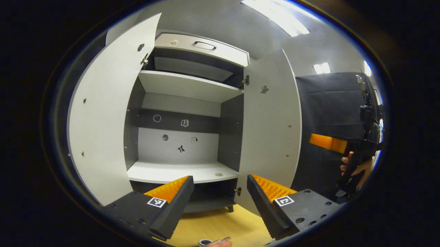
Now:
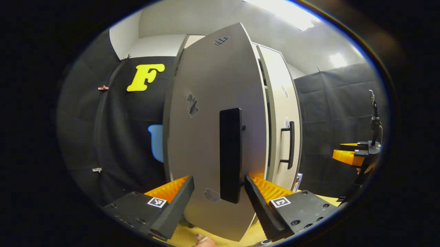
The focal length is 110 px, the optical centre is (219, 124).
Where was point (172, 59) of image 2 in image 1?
hidden
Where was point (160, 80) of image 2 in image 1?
hidden
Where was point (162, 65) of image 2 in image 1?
hidden
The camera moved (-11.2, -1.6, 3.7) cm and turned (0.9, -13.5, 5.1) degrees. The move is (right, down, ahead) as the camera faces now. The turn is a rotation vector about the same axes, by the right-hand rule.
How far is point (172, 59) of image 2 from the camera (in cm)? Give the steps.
Match in image 1: hidden, so can't triangulate
Depth by eye ≈ 76.7 cm
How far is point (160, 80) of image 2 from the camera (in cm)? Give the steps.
Match in image 1: hidden, so can't triangulate
Depth by eye ≈ 72.2 cm
